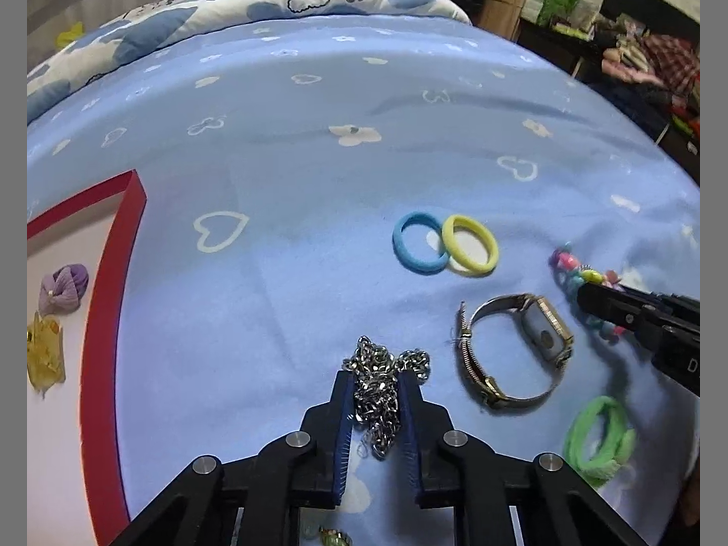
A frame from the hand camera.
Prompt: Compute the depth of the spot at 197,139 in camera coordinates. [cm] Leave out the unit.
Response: 22.7

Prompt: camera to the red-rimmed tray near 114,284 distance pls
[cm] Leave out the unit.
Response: 13.3

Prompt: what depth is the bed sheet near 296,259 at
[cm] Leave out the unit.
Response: 15.8

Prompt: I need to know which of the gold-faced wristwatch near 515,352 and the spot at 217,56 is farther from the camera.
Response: spot at 217,56

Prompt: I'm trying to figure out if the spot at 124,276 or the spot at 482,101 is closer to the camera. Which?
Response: spot at 124,276

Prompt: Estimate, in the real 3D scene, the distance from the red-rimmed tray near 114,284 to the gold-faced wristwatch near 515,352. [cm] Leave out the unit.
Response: 21.5

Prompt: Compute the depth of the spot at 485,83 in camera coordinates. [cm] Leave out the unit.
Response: 37.8

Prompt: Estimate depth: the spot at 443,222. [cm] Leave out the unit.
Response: 17.5

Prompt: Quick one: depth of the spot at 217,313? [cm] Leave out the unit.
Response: 13.6

